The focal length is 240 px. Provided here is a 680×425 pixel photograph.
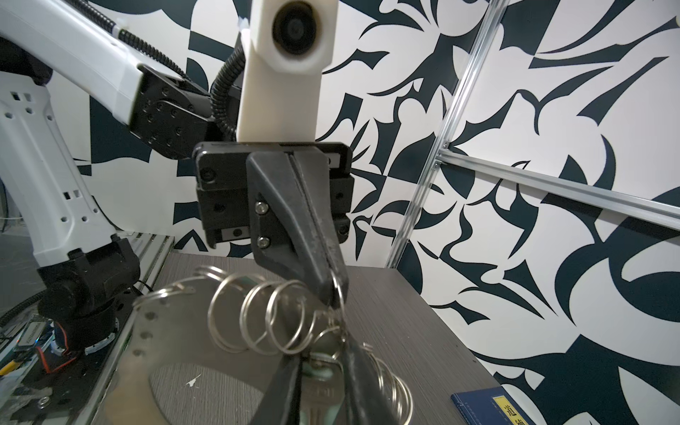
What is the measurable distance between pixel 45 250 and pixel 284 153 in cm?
33.8

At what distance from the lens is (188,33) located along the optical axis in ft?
1.68

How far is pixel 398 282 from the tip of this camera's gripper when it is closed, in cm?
74.5

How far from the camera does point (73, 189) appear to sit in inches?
11.41

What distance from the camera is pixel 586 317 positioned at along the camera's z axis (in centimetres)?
44.4

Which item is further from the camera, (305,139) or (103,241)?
(103,241)

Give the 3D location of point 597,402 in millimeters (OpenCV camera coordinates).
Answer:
(477, 304, 416)

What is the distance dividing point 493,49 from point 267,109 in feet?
2.75

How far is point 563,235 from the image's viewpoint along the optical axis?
0.49m

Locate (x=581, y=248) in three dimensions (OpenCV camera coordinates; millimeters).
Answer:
(499, 61, 462)

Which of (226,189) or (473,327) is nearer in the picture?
(226,189)

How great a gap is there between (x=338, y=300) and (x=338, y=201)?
93 millimetres

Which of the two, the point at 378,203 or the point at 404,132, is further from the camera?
the point at 378,203

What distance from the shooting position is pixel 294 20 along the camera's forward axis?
0.334 ft

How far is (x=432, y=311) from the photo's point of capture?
2.261 ft

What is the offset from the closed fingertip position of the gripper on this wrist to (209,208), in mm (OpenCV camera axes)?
(-66, -54, 45)

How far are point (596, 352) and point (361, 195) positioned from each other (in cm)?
59.1

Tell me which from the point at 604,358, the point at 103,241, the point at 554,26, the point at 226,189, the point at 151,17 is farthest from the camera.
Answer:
the point at 554,26

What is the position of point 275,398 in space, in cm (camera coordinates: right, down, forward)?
(-1.4, 4.7, 6.5)

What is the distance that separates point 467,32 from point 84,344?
1056 mm

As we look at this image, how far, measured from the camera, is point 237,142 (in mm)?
146

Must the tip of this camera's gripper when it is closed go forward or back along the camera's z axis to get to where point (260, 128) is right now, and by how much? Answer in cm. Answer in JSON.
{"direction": "forward", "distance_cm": 5.3}

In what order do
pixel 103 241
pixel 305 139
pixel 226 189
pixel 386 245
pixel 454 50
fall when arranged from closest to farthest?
pixel 226 189 < pixel 305 139 < pixel 103 241 < pixel 454 50 < pixel 386 245

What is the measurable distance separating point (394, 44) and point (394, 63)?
0.132ft

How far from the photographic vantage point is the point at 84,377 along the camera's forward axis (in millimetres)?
306

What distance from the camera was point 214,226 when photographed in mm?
147

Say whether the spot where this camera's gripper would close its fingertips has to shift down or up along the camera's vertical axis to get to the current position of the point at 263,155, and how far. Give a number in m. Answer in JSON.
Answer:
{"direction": "up", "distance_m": 0.080}
